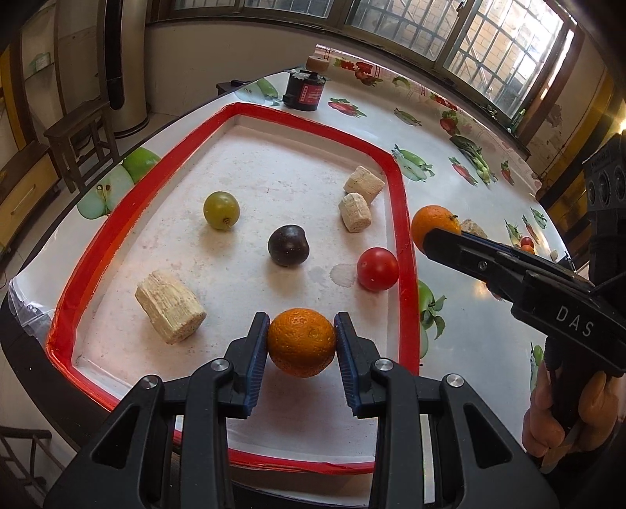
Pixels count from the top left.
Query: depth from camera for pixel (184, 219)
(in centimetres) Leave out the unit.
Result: 16.5
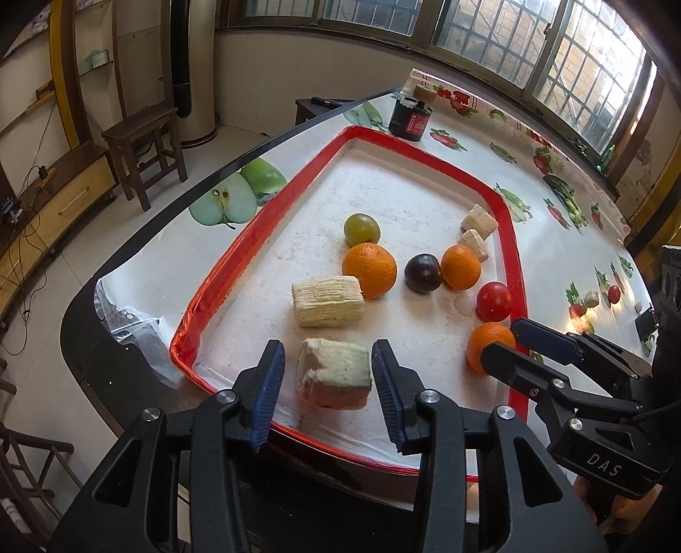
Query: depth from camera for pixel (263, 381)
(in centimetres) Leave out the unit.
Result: 9.0
